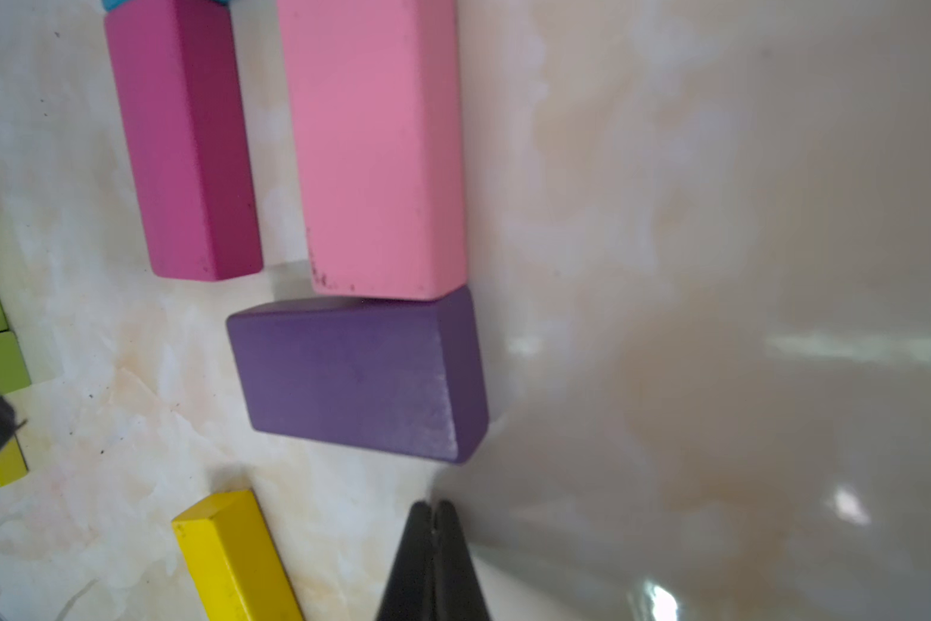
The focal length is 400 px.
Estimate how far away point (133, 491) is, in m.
0.184
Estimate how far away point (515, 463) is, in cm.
8.5
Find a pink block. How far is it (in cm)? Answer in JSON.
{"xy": [167, 31], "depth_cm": 8.6}
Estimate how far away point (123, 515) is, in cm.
19.5
